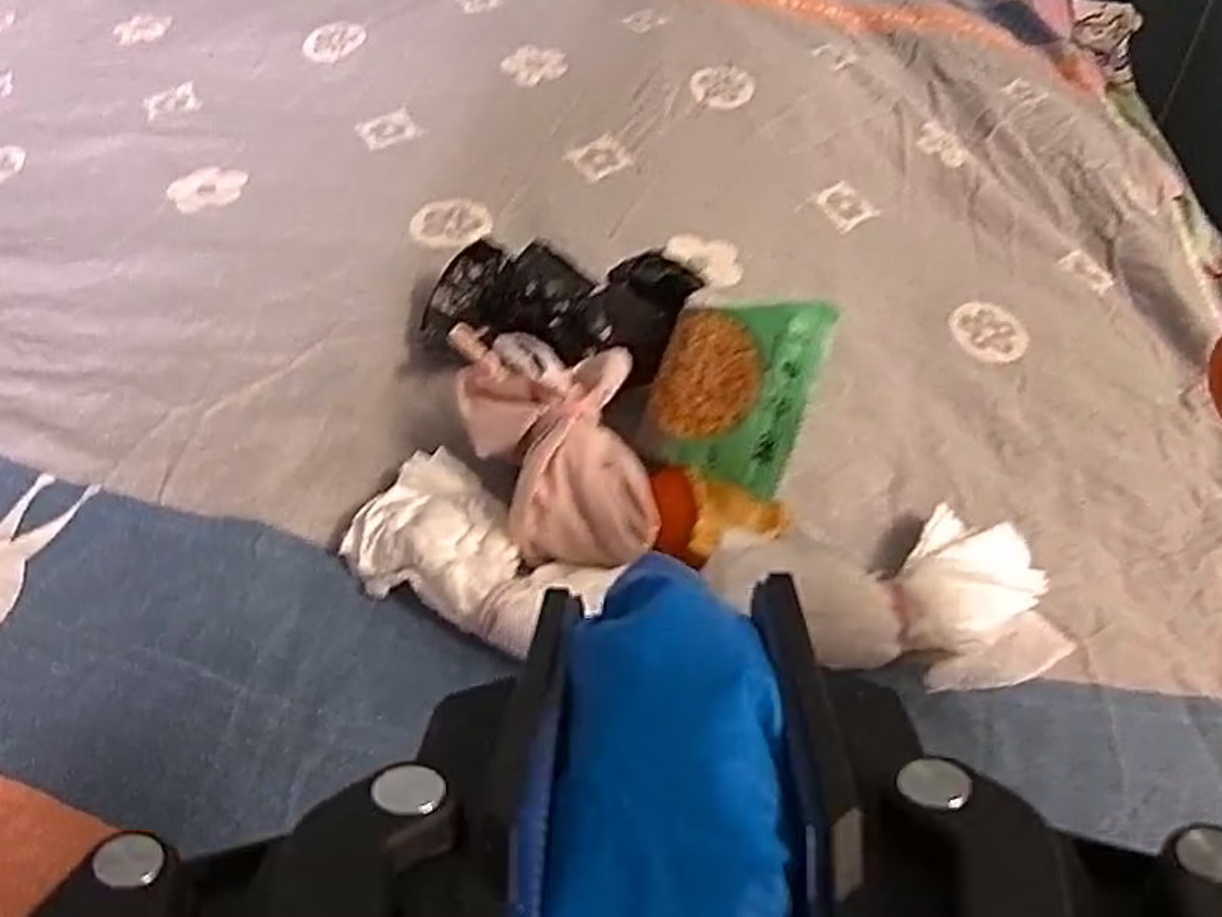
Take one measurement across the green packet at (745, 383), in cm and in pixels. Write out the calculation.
Physical span ≈ 5.9 cm
Edges: (663, 355), (806, 405)
Span in pixels = sqrt((806 - 663)^2 + (405 - 355)^2) = 151 px
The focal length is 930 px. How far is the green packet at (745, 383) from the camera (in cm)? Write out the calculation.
Distance = focal length * physical span / span in pixels = 930 * 5.9 / 151 = 36.3 cm
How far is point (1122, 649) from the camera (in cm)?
32.3
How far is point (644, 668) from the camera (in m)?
0.10
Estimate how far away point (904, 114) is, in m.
0.62
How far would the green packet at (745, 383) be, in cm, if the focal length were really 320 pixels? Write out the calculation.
Distance = focal length * physical span / span in pixels = 320 * 5.9 / 151 = 12.5 cm
